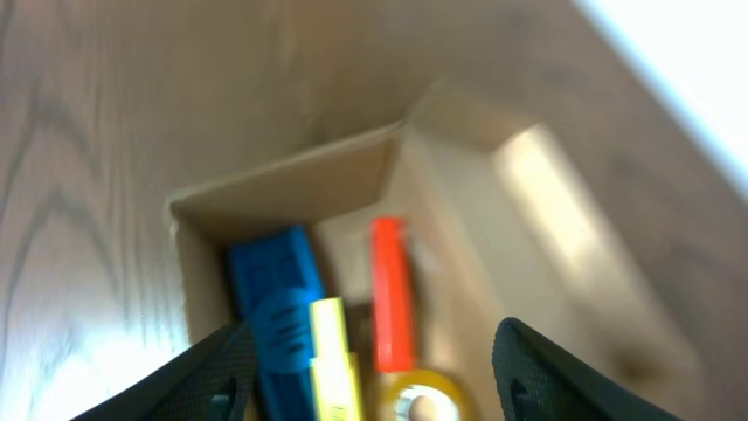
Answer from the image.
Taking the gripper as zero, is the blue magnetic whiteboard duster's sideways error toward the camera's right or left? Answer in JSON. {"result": "left"}
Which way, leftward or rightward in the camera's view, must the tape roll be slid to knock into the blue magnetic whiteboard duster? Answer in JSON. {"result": "leftward"}
